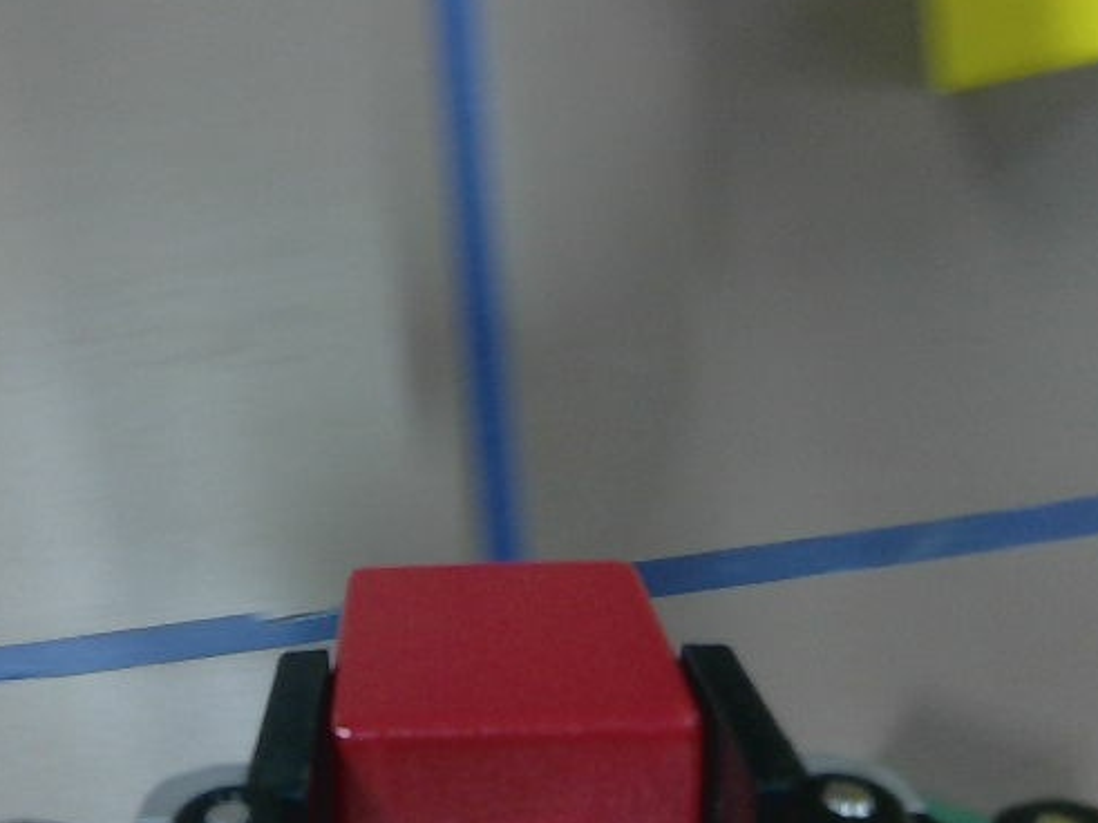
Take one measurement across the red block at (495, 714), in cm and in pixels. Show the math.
Real span ≈ 4.7 cm
Edges: (334, 714), (696, 714)
Span in the image = 696 − 334 = 362 px
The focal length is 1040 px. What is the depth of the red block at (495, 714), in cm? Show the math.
Depth = focal length × real span / span in the image = 1040 × 4.7 / 362 = 13.5 cm
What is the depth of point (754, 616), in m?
0.267
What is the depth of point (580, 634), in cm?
15.4
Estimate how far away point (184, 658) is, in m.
0.270
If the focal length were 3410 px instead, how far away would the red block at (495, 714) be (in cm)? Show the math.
Depth = focal length × real span / span in the image = 3410 × 4.7 / 362 = 44.3 cm
